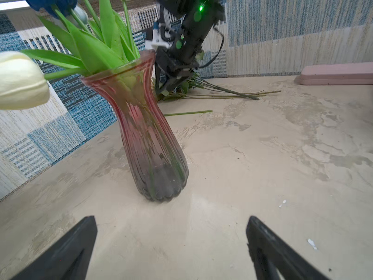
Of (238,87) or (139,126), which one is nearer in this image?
(139,126)

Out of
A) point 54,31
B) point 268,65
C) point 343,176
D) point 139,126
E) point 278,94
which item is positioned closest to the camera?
point 54,31

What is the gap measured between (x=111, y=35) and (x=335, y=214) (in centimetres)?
34.8

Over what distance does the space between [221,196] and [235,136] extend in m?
0.158

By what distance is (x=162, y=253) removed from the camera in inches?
8.66

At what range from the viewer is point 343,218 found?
22.0cm

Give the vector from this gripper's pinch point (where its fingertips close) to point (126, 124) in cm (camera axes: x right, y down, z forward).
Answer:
(-7.1, -6.8, 11.2)

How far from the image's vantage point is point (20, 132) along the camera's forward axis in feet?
1.329

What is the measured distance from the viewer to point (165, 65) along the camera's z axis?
1.154ft

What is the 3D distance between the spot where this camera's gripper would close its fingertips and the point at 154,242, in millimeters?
171

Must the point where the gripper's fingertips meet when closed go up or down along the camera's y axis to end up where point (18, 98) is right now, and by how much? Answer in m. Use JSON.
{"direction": "up", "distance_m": 0.075}

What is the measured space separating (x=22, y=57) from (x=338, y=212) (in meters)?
0.360

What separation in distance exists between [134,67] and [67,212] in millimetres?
317

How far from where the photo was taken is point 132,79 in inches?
6.74

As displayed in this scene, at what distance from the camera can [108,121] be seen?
0.617 m

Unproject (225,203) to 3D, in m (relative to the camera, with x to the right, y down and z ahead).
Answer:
(0.059, 0.094, 0.260)

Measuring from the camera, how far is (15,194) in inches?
14.95

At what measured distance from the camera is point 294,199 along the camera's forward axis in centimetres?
24.7

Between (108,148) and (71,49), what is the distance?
1.169ft

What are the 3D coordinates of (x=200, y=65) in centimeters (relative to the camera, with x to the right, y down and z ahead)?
(6.5, -35.2, 78.8)

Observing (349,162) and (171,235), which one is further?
(349,162)

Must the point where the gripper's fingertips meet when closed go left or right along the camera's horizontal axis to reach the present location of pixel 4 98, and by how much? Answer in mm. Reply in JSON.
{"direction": "left", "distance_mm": 108}

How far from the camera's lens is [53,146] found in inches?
18.77

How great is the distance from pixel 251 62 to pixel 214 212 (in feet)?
2.007

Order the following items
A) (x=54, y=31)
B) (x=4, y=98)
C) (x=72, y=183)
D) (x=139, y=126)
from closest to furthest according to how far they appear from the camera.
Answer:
1. (x=4, y=98)
2. (x=54, y=31)
3. (x=139, y=126)
4. (x=72, y=183)

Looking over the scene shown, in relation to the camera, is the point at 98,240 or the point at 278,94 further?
the point at 278,94

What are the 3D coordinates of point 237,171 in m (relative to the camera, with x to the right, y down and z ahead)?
(0.091, 0.054, 0.304)
